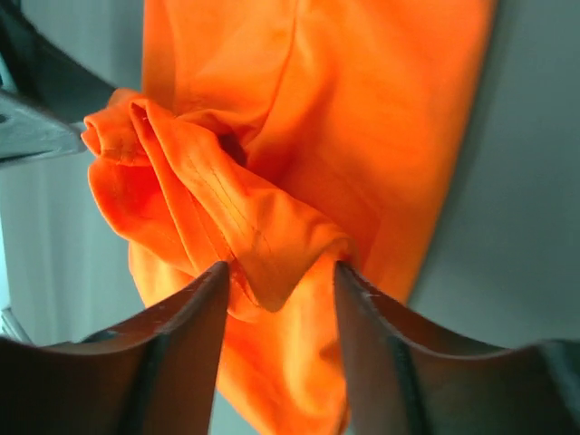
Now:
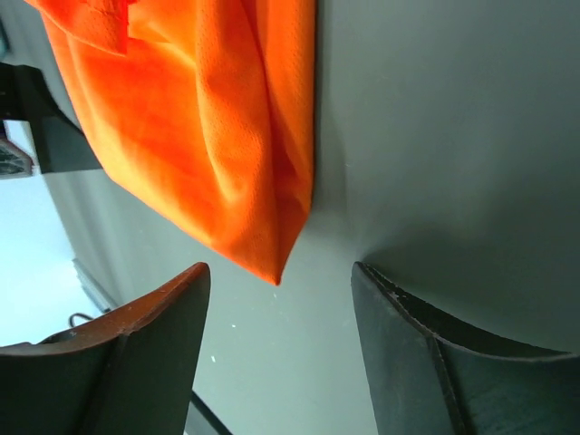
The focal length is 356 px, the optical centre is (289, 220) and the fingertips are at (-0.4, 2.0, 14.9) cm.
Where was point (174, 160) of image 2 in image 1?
[247, 356]
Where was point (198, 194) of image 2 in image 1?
[265, 393]
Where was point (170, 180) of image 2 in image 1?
[242, 374]
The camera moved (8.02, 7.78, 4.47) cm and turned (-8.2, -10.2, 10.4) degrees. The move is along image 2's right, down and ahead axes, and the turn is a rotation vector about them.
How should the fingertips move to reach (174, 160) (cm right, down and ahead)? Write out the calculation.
Same point in image 1: (247, 356)
Lens distortion: small
With the camera's turn undone = (247, 356) rotated by (8.2, 10.2, -10.4) degrees = (330, 300)
Disparity in x = 330 - 174 = 156 px
Pixels from centre = 330 - 289 = 41 px
Depth = (focal length * move right - pixels from centre * move ahead) / disparity = (356 * 8.02 - 41 * 4.47) / 156 = (2855.12 - 183.27) / 156 = 2671.85 / 156 = 17.1 cm
Right of the camera = (x - centre x) * depth / focal length = (174 - 289) * 17.1 / 356 = -5.5 cm
Down from the camera = (y - centre y) * depth / focal length = (160 - 220) * 17.1 / 356 = -2.9 cm
Offset = (right, down, depth) - fingertips = (-5.5, -2.9, 17.1) - (-0.4, 2.0, 14.9) = (-5.1, -4.9, 2.2) cm
Would the fingertips close on that exact spot? no
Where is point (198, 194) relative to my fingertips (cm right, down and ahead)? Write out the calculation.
Same point in image 1: (265, 393)
Lens distortion: small
With the camera's turn undone = (265, 393) rotated by (8.2, 10.2, -10.4) degrees = (354, 331)
Disparity in x = 354 - 198 = 156 px
Pixels from centre = 354 - 289 = 65 px
Depth = (focal length * move right - pixels from centre * move ahead) / disparity = (356 * 8.02 - 65 * 4.47) / 156 = (2855.12 - 290.55) / 156 = 2564.57 / 156 = 16.4 cm
Right of the camera = (x - centre x) * depth / focal length = (198 - 289) * 16.4 / 356 = -4.2 cm
Down from the camera = (y - centre y) * depth / focal length = (194 - 220) * 16.4 / 356 = -1.2 cm
Offset = (right, down, depth) - fingertips = (-4.2, -1.2, 16.4) - (-0.4, 2.0, 14.9) = (-3.8, -3.2, 1.5) cm
Would the fingertips close on that exact spot? no
